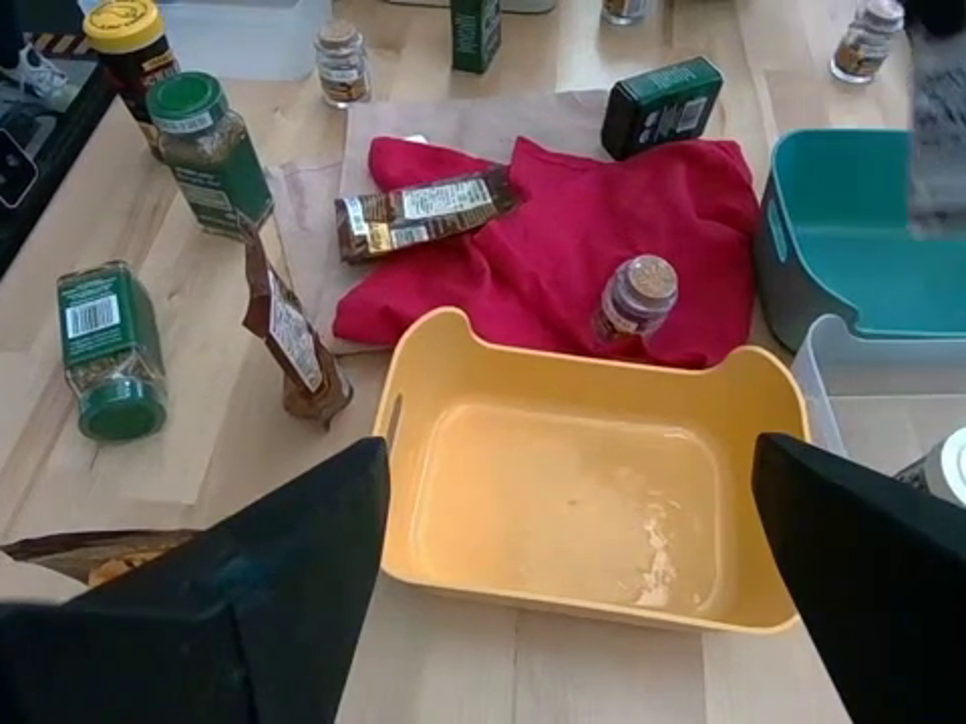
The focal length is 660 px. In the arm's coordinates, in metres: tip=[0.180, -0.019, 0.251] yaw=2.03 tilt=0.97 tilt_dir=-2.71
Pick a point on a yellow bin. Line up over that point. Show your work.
Yellow bin: at (572, 459)
Going straight down, the gripper lands at: (500, 700)
Error right in the image ~ 0.041 m
Error up in the image ~ 0.128 m
Image right, in the arm's axes = (cos(yaw), sin(yaw)) = (cos(2.03), sin(2.03)) = (-0.443, 0.896)
Image up, in the arm's axes = (-sin(yaw), cos(yaw)) = (-0.896, -0.443)
Move = error right * image right + error up * image up = 0.041 * (-0.443, 0.896) + 0.128 * (-0.896, -0.443) = (-0.133, -0.020) m
Target = tip + move = (0.180, -0.019) + (-0.133, -0.020) = (0.047, -0.039) m
Distance to move = sqrt((-0.133)**2 + (-0.020)**2) = 0.134 m
Already lined up (within 0.02 m)? 0.134 >= 0.02, so no
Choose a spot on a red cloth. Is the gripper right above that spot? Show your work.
Red cloth: at (667, 204)
Going straight down, the gripper lands at: (500, 700)
Error right in the image ~ 0.115 m
Error up in the image ~ 0.314 m
Image right, in the arm's axes = (cos(yaw), sin(yaw)) = (cos(2.03), sin(2.03)) = (-0.443, 0.896)
Image up, in the arm's axes = (-sin(yaw), cos(yaw)) = (-0.896, -0.443)
Move = error right * image right + error up * image up = 0.115 * (-0.443, 0.896) + 0.314 * (-0.896, -0.443) = (-0.332, -0.036) m
Target = tip + move = (0.180, -0.019) + (-0.332, -0.036) = (-0.152, -0.055) m
Distance to move = sqrt((-0.332)**2 + (-0.036)**2) = 0.334 m
Lined up (within 0.02 m)? 0.334 >= 0.02, so no
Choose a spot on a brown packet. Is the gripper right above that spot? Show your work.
Brown packet: at (415, 214)
Going straight down, the gripper lands at: (500, 700)
Error right in the image ~ -0.063 m
Error up in the image ~ 0.293 m
Image right, in the arm's axes = (cos(yaw), sin(yaw)) = (cos(2.03), sin(2.03)) = (-0.443, 0.896)
Image up, in the arm's axes = (-sin(yaw), cos(yaw)) = (-0.896, -0.443)
Move = error right * image right + error up * image up = -0.063 * (-0.443, 0.896) + 0.293 * (-0.896, -0.443) = (-0.235, -0.186) m
Target = tip + move = (0.180, -0.019) + (-0.235, -0.186) = (-0.055, -0.205) m
Distance to move = sqrt((-0.235)**2 + (-0.186)**2) = 0.300 m
Lined up (within 0.02 m)? 0.300 >= 0.02, so no
